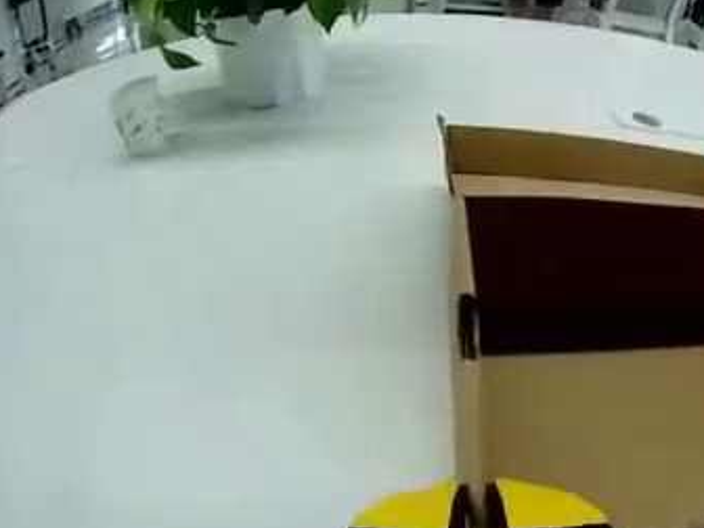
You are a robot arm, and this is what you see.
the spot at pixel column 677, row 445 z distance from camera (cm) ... 16
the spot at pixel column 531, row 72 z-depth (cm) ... 58
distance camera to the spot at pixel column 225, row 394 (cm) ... 24
